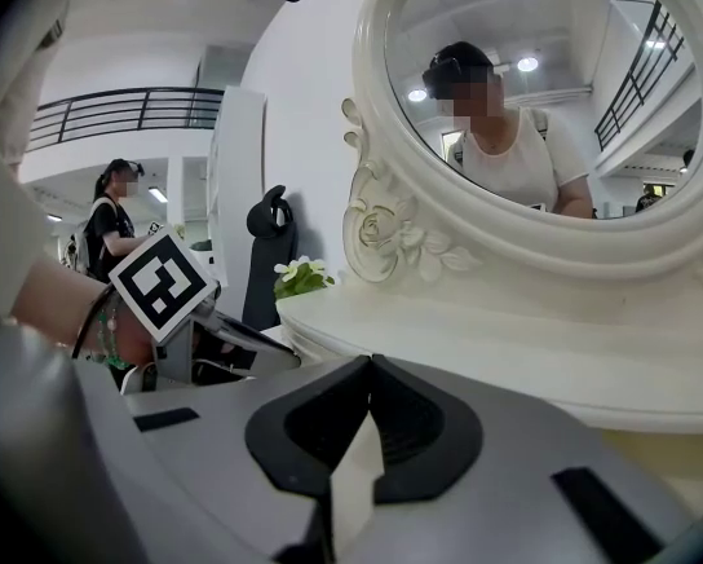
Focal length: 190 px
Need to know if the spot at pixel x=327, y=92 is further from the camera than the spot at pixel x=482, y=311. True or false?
True
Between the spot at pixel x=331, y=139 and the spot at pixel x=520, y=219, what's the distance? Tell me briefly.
Looks like 0.504 m.
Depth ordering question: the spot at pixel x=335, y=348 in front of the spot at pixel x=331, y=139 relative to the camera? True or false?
True
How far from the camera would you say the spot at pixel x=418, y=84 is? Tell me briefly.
Roughly 0.183 m.
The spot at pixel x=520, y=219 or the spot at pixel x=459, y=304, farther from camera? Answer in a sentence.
It's the spot at pixel x=459, y=304.
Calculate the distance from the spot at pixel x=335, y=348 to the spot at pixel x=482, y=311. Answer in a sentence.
It's about 0.158 m.
